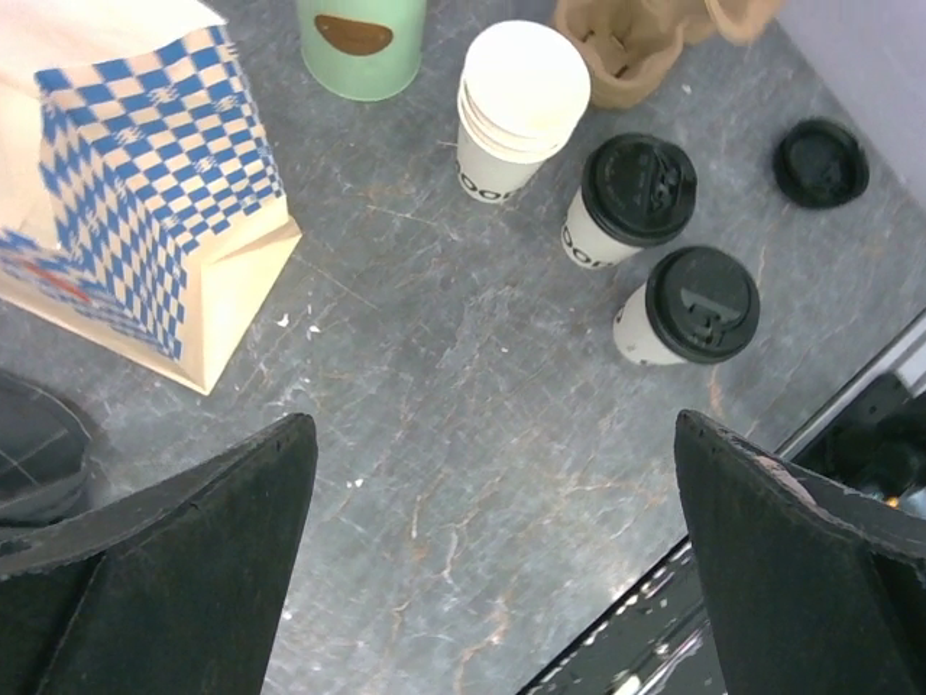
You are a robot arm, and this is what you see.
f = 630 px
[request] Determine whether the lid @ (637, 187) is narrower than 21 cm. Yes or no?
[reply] yes
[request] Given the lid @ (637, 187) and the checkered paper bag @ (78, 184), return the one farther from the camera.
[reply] the lid
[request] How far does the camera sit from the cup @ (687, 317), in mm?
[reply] 449 mm
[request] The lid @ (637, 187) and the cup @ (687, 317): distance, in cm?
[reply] 10.3 cm
